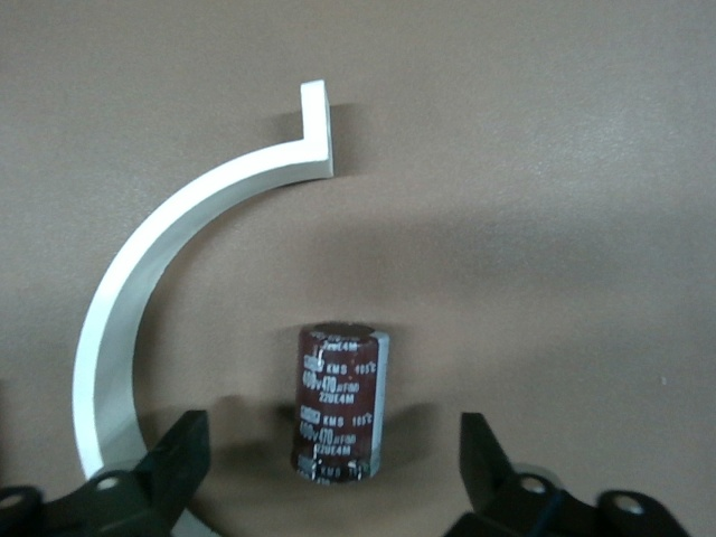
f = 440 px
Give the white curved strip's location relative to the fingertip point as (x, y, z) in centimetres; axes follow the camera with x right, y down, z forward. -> (-6.2, -6.0, -2.1)
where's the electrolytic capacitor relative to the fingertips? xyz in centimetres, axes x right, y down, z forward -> (0.5, -2.2, -2.9)
